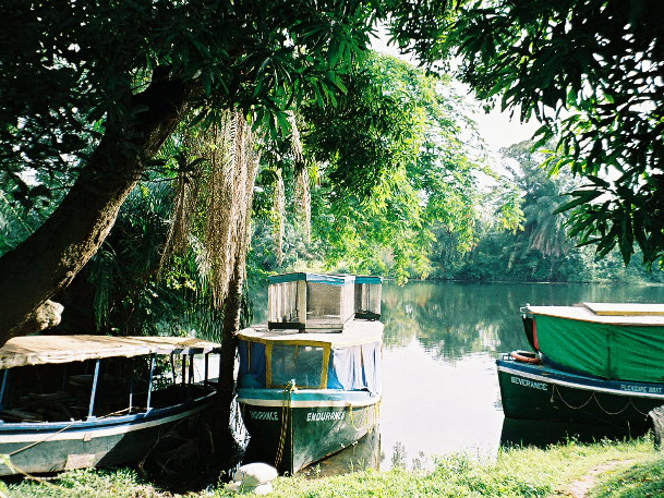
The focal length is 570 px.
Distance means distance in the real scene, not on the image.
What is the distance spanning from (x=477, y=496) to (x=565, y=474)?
1980 millimetres

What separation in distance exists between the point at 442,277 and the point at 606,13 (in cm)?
6299

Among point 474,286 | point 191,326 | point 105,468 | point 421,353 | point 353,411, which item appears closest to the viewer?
point 105,468

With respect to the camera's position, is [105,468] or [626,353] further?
[626,353]

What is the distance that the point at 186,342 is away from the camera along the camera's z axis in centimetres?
1134

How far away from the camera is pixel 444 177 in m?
21.3

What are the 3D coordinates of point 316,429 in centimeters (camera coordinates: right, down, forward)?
(-29, 344, 1089)

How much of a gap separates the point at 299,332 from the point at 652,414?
6456 mm

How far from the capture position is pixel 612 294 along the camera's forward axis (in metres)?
50.3

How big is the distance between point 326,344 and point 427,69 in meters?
5.36

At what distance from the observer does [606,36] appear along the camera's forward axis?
151 inches

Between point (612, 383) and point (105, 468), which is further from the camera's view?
point (612, 383)

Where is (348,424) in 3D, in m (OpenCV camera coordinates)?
(0.33, 3.57, 11.66)

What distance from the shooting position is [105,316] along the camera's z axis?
12.6m

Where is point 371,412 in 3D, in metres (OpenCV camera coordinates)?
(0.87, 3.63, 12.72)

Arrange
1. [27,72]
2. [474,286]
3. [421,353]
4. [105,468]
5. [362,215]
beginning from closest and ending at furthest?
[27,72], [105,468], [362,215], [421,353], [474,286]

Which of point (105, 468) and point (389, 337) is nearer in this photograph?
point (105, 468)

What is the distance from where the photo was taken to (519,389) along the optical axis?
14.4 metres

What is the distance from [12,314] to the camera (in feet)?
15.0

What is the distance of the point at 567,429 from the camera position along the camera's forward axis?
45.4 ft

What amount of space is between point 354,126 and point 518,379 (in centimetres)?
889

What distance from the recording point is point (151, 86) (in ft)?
16.9

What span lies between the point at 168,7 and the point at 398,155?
5793 millimetres
